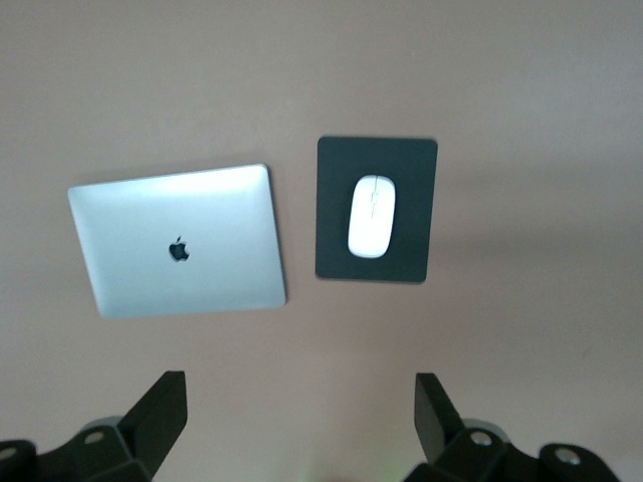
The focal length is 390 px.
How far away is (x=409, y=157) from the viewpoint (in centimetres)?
53.7

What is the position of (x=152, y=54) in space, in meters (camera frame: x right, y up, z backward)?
(-0.236, 0.261, -0.528)

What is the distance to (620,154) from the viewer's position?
1.695 ft

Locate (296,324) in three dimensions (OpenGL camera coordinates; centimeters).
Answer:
(-4.4, -12.5, -61.1)

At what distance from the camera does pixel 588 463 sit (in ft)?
0.304

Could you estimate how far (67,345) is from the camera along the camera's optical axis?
2.126 ft

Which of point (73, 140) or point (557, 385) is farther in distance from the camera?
point (557, 385)

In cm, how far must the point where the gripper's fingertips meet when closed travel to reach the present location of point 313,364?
47.8

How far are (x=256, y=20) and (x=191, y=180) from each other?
23.2cm

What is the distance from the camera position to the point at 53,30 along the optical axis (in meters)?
0.529

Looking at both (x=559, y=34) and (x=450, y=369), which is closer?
(x=559, y=34)

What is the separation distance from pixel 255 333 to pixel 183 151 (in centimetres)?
29.8

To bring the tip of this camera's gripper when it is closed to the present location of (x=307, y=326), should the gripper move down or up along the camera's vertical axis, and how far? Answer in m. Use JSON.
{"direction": "down", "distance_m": 0.065}

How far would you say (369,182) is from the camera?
1.750 feet

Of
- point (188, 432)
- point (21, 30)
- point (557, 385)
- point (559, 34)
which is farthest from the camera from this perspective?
point (188, 432)

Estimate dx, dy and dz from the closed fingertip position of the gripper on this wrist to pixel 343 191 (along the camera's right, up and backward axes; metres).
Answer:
(0.036, 0.139, -0.390)

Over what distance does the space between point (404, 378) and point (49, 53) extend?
70.4 cm

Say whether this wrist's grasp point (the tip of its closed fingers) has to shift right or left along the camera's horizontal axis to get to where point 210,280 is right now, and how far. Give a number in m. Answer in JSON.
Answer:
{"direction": "left", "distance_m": 0.164}

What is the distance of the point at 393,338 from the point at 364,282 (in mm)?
103

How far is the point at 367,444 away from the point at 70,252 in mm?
575

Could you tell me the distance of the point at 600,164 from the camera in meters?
0.521

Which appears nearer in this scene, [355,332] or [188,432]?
[355,332]

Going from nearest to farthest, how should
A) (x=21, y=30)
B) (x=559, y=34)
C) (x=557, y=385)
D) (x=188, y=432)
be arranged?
(x=559, y=34) < (x=21, y=30) < (x=557, y=385) < (x=188, y=432)

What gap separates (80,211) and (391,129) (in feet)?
1.556

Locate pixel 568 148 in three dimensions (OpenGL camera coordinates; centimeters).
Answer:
(32.7, 13.1, -51.9)

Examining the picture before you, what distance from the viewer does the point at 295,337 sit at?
0.616 metres

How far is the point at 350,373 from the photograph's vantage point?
0.625 m
